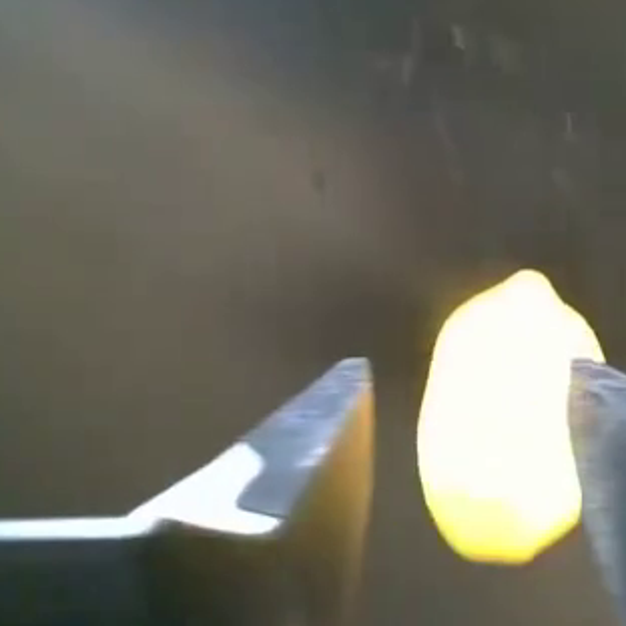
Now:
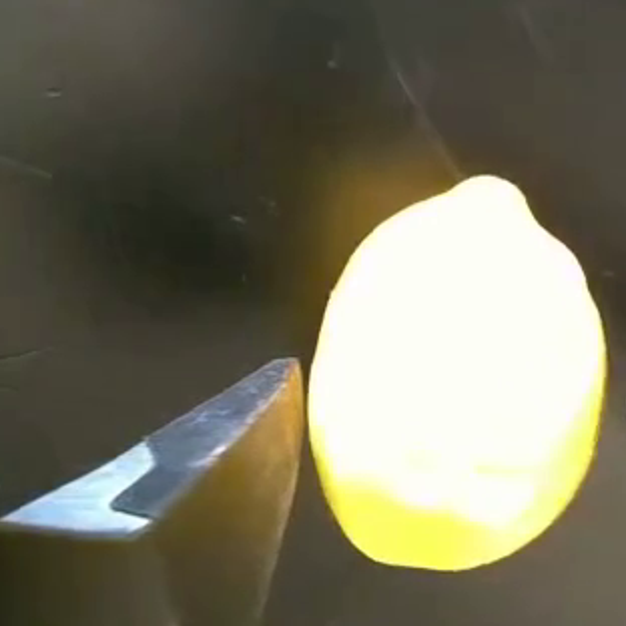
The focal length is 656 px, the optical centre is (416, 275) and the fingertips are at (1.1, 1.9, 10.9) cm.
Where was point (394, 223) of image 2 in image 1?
[466, 307]
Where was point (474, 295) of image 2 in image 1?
[520, 348]
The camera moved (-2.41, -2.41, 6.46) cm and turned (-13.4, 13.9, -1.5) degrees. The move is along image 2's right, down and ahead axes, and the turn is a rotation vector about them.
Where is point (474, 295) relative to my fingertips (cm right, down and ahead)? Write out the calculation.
In image 1: (520, 348)
Lens distortion: small
With the camera's turn undone = (520, 348) rotated by (13.4, -13.9, 1.5) degrees = (359, 194)
Disparity in x = 359 - 474 = -115 px
Pixels from centre = 359 - 416 = -57 px
Depth = (focal length · move right - pixels from centre · move ahead) / disparity = (656 · (-2.41) - (-57) · 6.46) / (-115) = (-1580.96 - (-368.22)) / (-115) = -1212.74 / (-115) = 10.5 cm
Right of the camera = (x - centre x) · depth / focal length = (474 - 416) · 10.5 / 656 = 0.9 cm
Down from the camera = (y - centre y) · depth / focal length = (295 - 275) · 10.5 / 656 = 0.3 cm
From the fingertips = (right, down, depth) - fingertips = (0.9, 0.3, 10.5) - (1.1, 1.9, 10.9) = (-0.2, -1.6, -0.4) cm
Would closing now pinch that exact spot? maybe
